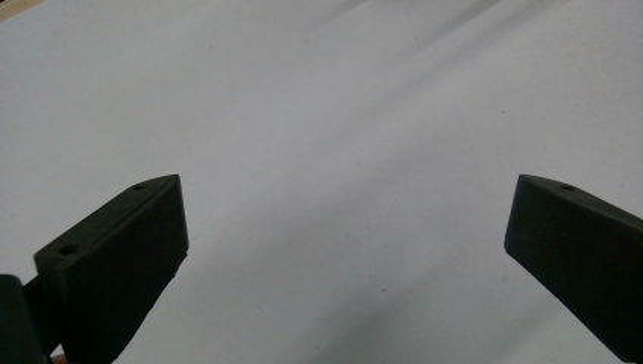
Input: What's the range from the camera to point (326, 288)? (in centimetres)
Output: 15.1
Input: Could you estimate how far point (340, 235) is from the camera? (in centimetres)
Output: 16.1
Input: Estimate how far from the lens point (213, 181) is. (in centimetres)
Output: 18.6
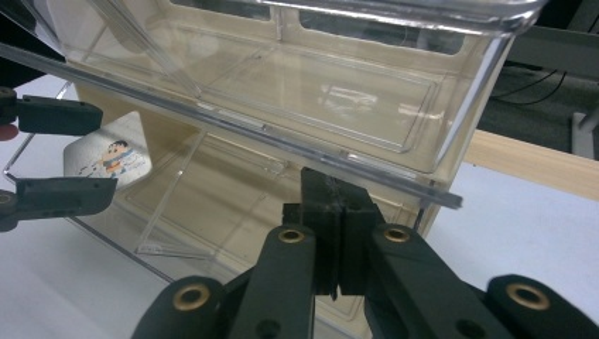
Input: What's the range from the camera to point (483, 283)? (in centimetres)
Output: 22.8
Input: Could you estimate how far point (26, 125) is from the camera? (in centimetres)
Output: 18.7
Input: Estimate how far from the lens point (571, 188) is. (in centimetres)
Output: 31.1
